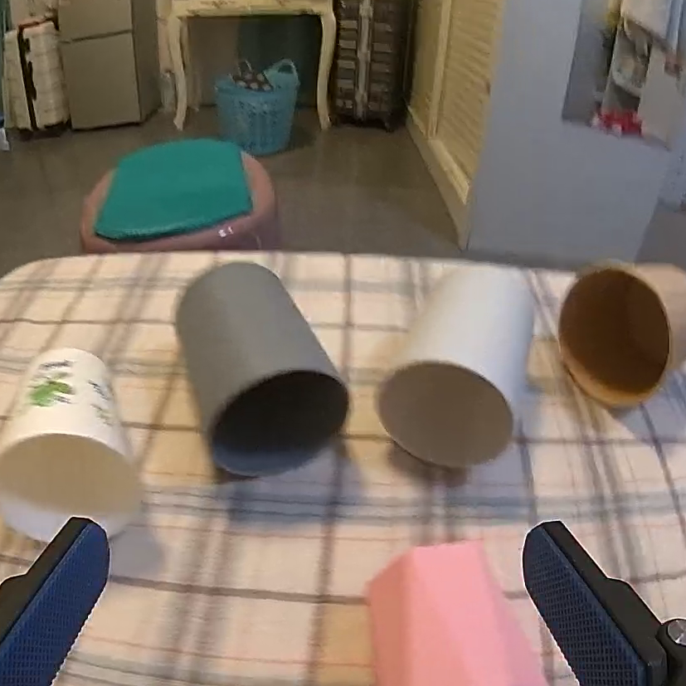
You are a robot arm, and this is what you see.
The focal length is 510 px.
the dark grey cup at 270,397_width: 2.4 inches
the dark grey cup at 270,397 len: 4.5 inches
the dark grey cup at 270,397 camera distance: 10.8 inches
distance camera to the tan cup at 630,323: 13.0 inches
